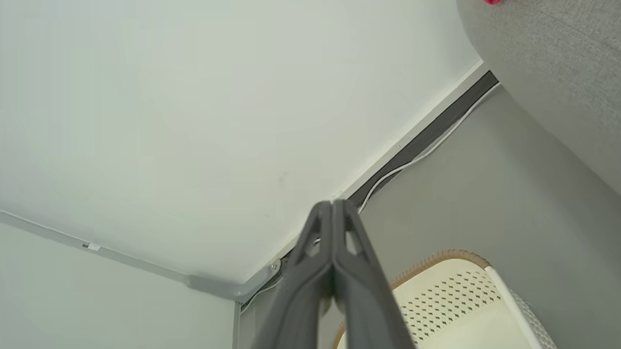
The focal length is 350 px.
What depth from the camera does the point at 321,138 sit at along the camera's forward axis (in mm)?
700

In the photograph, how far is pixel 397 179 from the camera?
73.2 centimetres

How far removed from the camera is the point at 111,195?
74.0cm

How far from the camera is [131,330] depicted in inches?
28.13

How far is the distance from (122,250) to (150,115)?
1.259 feet

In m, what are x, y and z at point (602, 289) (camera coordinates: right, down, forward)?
(0.321, 0.127, 0.366)

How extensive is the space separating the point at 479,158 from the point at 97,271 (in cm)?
79.2

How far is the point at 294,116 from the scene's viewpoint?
665 millimetres

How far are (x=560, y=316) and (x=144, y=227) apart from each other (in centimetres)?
78.7

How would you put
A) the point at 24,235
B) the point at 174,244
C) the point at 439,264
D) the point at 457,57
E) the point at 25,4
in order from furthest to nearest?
the point at 174,244
the point at 24,235
the point at 457,57
the point at 25,4
the point at 439,264

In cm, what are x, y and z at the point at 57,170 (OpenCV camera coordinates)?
(-48.9, -0.7, 69.0)

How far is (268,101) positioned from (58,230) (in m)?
0.557

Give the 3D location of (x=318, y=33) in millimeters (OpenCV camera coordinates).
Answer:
(14, -227, 568)

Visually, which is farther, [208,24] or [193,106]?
[193,106]

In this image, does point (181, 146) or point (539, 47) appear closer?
point (539, 47)

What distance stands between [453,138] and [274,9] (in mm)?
388

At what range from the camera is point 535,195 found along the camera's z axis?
479 mm

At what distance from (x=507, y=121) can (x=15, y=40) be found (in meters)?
0.779

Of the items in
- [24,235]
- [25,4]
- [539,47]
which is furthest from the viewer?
[24,235]

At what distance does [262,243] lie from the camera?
2.886 ft

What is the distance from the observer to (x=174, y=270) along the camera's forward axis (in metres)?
0.864

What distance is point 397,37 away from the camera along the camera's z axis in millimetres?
582
